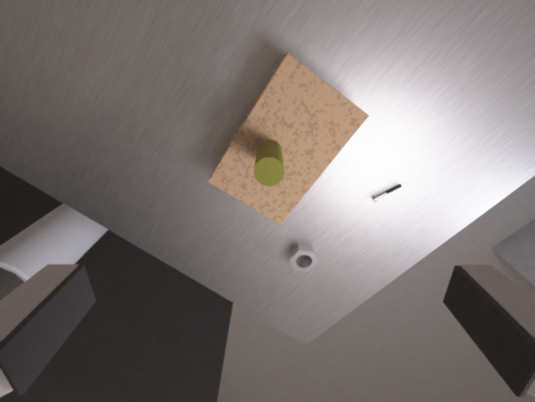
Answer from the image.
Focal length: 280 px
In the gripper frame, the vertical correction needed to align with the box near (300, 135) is 5 millimeters up.
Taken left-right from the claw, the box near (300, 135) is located 29 millimeters to the right.
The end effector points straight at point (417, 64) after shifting 143 millimeters to the right and 65 millimeters up.
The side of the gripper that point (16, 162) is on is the left.
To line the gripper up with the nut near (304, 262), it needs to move 48 millimeters to the right.
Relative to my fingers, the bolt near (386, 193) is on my right.
